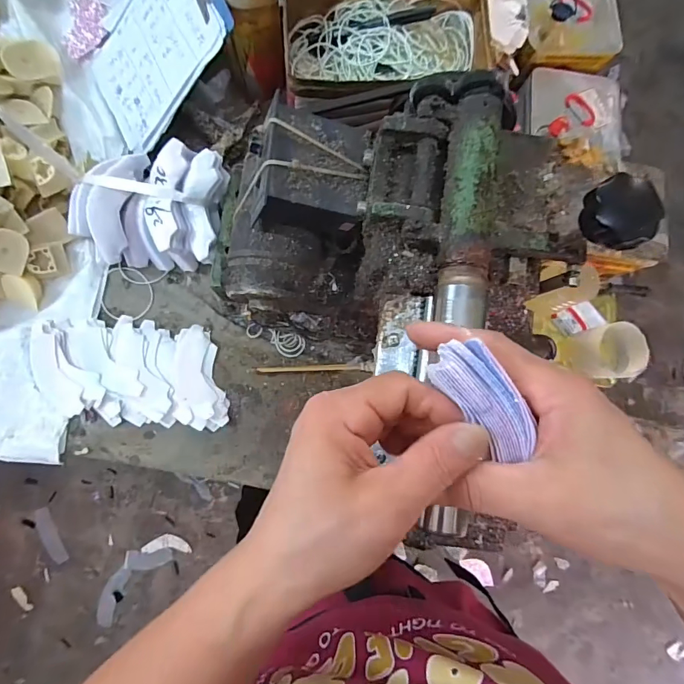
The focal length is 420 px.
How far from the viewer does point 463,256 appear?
29.2cm

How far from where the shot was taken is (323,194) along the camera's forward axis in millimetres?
339

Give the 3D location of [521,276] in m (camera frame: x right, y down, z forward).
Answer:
(0.135, -0.050, 0.319)

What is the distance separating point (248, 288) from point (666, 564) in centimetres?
32.6

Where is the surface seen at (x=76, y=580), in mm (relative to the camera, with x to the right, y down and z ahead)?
(-709, 634, 1109)

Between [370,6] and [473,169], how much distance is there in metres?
0.321

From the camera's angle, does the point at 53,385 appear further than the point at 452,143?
Yes

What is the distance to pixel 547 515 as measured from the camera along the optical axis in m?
0.175

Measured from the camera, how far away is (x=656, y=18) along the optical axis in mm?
1455

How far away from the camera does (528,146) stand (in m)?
0.351

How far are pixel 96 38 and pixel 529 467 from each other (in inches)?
28.21

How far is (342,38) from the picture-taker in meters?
0.470

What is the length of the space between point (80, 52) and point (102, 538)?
1132mm

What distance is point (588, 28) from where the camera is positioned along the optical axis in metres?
1.077

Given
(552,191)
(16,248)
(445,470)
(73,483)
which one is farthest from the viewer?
(73,483)

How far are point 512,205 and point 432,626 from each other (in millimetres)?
314

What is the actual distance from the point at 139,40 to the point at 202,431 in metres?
0.488

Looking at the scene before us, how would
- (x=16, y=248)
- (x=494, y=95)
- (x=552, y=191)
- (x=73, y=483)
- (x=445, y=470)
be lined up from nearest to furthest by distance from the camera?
(x=445, y=470) < (x=494, y=95) < (x=552, y=191) < (x=16, y=248) < (x=73, y=483)

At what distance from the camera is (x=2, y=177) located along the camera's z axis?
0.457 metres

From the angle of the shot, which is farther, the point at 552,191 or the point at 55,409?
the point at 55,409

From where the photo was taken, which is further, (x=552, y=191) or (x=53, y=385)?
(x=53, y=385)

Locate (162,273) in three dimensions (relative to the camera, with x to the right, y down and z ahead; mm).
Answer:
(-234, -89, 528)

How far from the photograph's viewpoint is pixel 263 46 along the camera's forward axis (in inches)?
18.60
